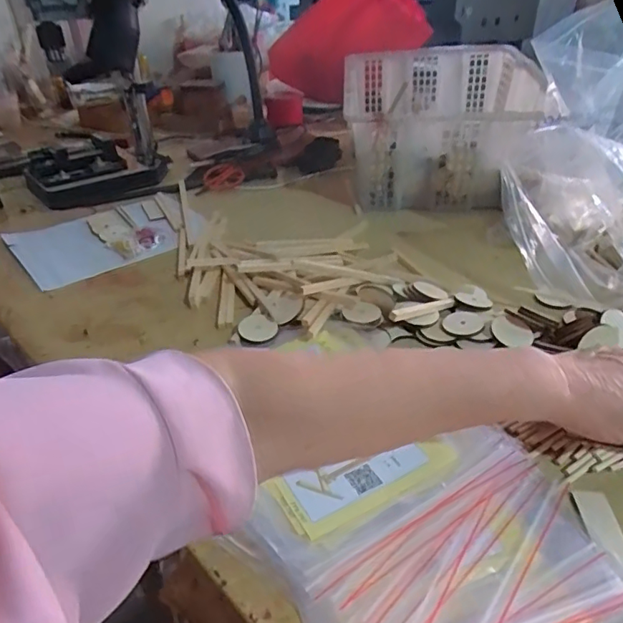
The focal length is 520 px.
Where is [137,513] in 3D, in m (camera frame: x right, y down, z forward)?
(-0.079, 0.092, 0.234)

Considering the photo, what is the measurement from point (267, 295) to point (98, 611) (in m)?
0.421

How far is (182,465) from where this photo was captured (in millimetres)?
243

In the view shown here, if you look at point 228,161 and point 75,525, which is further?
point 228,161

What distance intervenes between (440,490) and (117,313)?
432 mm

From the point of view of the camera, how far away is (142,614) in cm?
110.3

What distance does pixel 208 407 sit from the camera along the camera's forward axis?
25.4 cm

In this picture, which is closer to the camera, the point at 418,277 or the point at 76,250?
the point at 418,277

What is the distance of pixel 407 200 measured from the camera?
871 millimetres

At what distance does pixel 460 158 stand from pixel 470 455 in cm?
54.4

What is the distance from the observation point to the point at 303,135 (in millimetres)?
1203

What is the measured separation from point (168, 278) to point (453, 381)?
47.0cm

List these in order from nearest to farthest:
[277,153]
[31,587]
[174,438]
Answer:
1. [31,587]
2. [174,438]
3. [277,153]

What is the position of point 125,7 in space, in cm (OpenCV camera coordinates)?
(-33.5, -54.8, 93.0)

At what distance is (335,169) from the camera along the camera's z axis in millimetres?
1044

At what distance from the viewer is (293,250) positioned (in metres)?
0.709

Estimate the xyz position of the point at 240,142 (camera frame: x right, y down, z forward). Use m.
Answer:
(-0.154, -0.369, 1.124)

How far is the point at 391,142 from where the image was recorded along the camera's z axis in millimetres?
808

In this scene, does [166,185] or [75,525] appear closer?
[75,525]

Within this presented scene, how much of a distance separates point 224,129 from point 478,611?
44.47 inches

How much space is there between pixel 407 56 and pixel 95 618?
4.038 feet

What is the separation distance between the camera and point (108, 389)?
0.780ft

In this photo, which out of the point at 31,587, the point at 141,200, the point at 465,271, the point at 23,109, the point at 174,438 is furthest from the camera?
the point at 23,109
